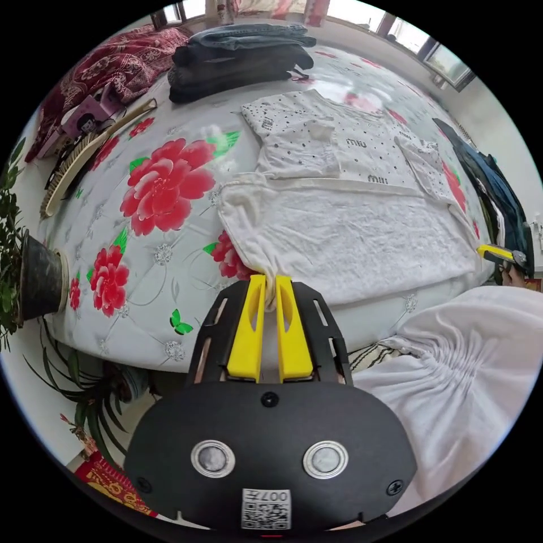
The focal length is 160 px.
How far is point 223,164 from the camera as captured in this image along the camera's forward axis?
209 mm

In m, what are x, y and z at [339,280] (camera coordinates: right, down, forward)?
(0.091, 0.005, 0.207)

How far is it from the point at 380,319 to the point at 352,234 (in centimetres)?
13.7

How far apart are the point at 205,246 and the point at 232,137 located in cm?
20.5

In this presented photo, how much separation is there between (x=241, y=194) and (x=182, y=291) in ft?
0.49

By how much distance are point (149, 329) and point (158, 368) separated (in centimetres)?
7.1

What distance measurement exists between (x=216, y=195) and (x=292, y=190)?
0.11 meters

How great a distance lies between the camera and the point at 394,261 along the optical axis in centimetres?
21.5

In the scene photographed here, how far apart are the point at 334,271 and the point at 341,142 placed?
0.26 meters

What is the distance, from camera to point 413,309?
0.21 metres

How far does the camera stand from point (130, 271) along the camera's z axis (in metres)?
0.20

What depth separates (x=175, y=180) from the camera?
20.5cm

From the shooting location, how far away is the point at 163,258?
0.658ft

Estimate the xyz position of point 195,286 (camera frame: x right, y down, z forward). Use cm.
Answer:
(-10.4, 1.4, 19.8)

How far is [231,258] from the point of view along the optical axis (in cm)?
20.4

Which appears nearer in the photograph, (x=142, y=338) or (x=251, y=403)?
(x=251, y=403)

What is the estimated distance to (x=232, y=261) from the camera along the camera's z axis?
20.3cm

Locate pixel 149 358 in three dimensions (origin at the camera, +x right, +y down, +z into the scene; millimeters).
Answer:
(-203, 135, 191)

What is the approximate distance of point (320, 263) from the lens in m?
0.21

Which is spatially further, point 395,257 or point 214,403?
point 395,257

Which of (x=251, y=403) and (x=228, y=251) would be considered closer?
(x=251, y=403)
